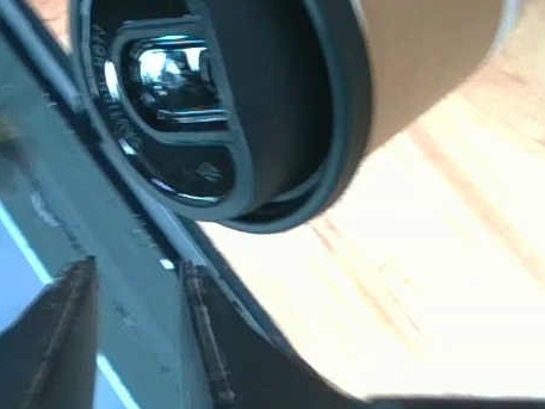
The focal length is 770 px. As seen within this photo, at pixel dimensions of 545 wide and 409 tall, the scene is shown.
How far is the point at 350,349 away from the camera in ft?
1.08

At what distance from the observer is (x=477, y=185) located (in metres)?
0.26

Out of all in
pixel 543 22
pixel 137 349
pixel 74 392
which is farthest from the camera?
pixel 137 349

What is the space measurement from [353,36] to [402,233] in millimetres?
146

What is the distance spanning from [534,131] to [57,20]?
9.71 inches

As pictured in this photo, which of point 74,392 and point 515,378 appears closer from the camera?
point 74,392

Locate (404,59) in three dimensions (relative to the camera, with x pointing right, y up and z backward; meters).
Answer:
(0.027, 0.031, -0.170)

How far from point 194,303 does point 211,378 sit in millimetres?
28

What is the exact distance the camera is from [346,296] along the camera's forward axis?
31.9 centimetres

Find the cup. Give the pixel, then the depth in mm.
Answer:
(289,31), 153 mm

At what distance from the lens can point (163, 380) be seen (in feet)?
1.43

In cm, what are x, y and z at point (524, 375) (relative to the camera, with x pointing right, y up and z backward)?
(8.2, -5.7, -27.8)

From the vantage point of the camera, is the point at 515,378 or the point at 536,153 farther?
the point at 515,378

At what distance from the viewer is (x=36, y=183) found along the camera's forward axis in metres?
0.46

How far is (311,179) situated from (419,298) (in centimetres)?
13.8

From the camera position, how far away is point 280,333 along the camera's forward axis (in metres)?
0.36

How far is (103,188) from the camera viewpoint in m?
0.41

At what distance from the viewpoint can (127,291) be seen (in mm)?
430
